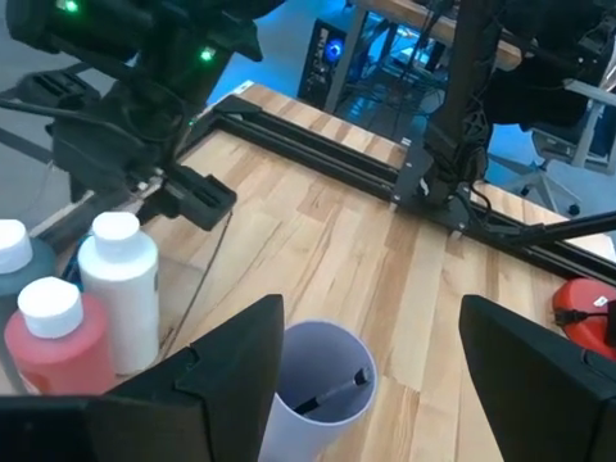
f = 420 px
Which piece, right or left, would the white bottle at (118, 250) land in if the picture were sliced top to bottom at a point between the white bottle at (118, 250) and the cup at (324, 357)?
left
With x increasing to the right across the image, is the x-coordinate of the cup at (324, 357) greater than that of the white bottle at (118, 250)?
yes
